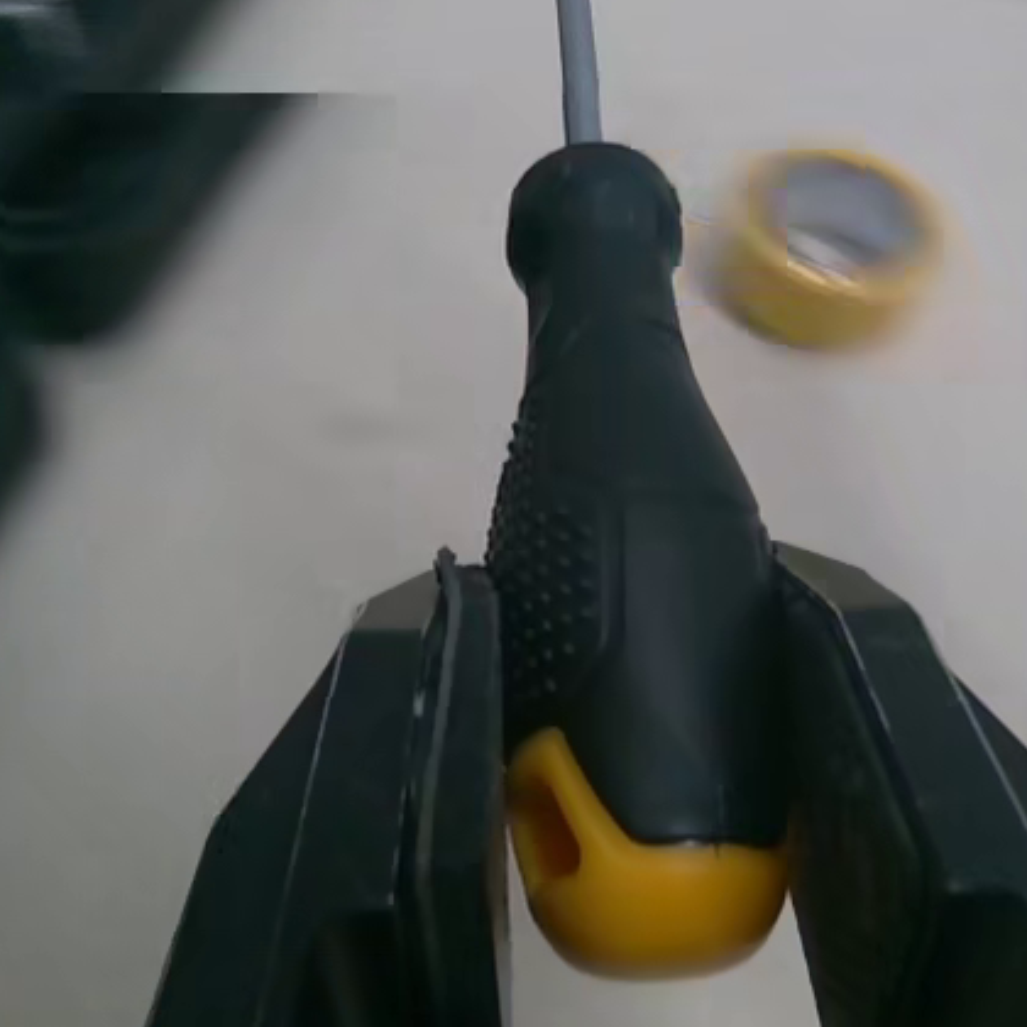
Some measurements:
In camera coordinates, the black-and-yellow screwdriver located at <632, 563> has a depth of 7.8 cm.
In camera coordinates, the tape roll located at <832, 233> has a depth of 21.4 cm.
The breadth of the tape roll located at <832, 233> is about 4.9 cm.
